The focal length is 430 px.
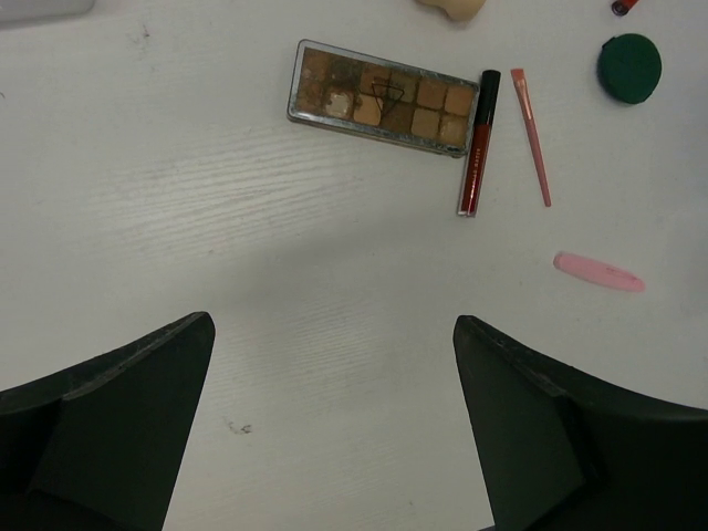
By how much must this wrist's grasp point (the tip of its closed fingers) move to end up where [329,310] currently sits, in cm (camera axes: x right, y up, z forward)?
(-0.9, -1.0, 16.1)

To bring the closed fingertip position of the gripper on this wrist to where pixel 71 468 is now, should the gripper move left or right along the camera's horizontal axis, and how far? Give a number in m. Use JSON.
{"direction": "left", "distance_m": 0.044}

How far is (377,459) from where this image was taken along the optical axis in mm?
329

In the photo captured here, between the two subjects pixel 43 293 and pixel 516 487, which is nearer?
pixel 516 487

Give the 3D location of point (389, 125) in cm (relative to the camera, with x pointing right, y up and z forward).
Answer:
(2.8, 10.1, 29.8)

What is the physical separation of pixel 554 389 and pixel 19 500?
92mm

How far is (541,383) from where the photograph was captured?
8.6 centimetres

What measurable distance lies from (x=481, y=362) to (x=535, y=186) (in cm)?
24.4

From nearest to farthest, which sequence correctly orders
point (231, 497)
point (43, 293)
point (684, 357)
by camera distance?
point (43, 293), point (231, 497), point (684, 357)

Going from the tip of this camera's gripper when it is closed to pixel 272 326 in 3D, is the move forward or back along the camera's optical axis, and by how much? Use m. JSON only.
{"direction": "forward", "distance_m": 0.156}

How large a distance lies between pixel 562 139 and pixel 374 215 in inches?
6.13

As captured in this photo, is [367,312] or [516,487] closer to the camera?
[516,487]

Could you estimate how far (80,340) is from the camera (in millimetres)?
287

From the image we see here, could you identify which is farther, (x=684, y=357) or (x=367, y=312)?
(x=684, y=357)

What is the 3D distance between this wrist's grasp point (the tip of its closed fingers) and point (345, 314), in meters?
0.164

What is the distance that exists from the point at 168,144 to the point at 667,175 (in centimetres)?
37.7

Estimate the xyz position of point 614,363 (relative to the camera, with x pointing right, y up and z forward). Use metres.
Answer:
(0.217, -0.075, 0.352)

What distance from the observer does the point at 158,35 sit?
0.274m

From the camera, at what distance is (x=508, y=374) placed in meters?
0.101

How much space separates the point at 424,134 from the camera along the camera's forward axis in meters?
0.302

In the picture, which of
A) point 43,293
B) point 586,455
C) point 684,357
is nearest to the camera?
point 586,455

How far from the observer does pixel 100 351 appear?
0.289m

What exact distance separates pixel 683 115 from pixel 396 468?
0.356 metres

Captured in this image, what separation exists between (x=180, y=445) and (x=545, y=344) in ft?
0.975

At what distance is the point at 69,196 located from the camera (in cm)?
27.6

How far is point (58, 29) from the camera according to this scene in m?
0.265

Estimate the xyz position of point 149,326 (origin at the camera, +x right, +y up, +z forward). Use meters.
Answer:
(-0.136, -0.037, 0.292)
